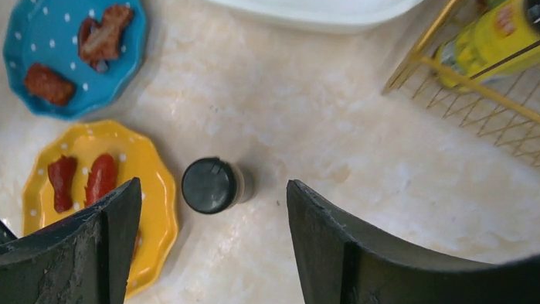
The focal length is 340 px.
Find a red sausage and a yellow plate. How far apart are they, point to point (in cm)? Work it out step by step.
Red sausage: at (62, 169), depth ≈ 36.8 cm
Yellow plate: at (89, 139), depth ≈ 38.1 cm
Offset across the image ≈ 4.1 cm
Depth offset = 38.1 − 36.8 = 1.3 cm
Distance = √(offset across the image² + depth offset²) = √(4.1² + 1.3²) = 4.3 cm
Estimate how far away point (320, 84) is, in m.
0.326
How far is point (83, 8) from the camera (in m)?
0.404
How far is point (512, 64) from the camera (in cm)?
18.7
